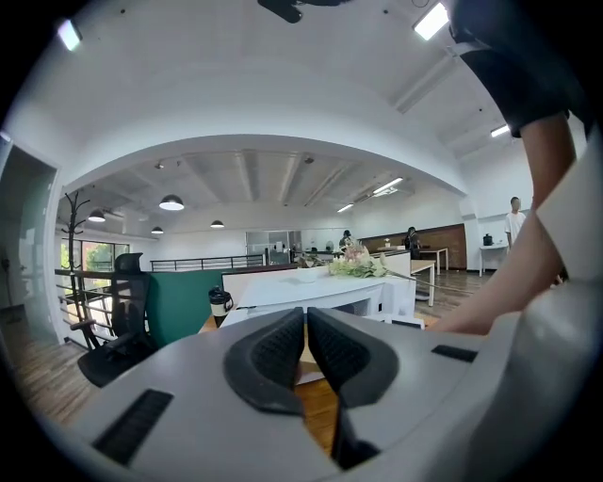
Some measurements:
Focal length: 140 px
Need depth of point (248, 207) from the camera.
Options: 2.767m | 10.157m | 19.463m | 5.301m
5.301m
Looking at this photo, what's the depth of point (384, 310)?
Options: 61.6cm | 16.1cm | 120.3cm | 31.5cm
31.5cm
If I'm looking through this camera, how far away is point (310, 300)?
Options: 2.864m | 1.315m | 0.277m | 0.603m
0.277m
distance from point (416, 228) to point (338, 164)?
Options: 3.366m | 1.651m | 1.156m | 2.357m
3.366m
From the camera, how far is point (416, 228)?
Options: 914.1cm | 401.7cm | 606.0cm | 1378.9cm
401.7cm
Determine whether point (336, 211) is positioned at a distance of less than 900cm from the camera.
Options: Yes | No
Yes
